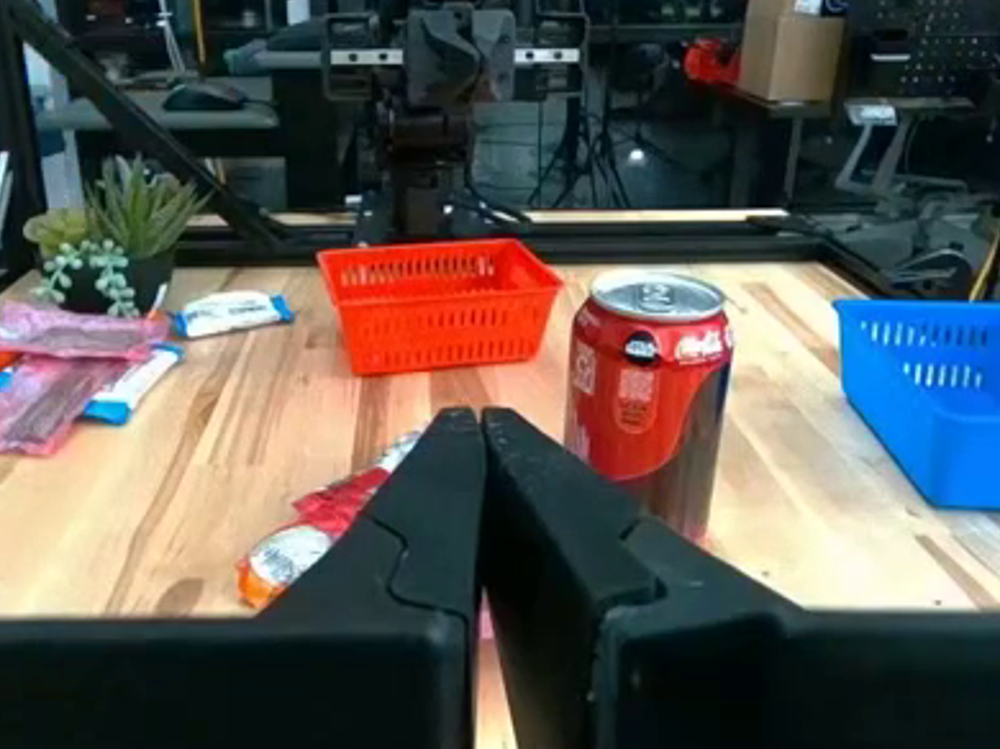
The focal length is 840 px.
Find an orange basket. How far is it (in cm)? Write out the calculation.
Position in the image: (439, 301)
Endpoints: (339, 313), (554, 293)
Span in pixels = sqrt((554 - 339)^2 + (313 - 293)^2) = 216 px
Actual span: about 14.1 cm
Depth = focal length * actual span / span in pixels = 840 * 14.1 / 216 = 54.8 cm
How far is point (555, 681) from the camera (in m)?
0.071
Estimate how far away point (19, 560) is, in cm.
37.5
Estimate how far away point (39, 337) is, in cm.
53.4
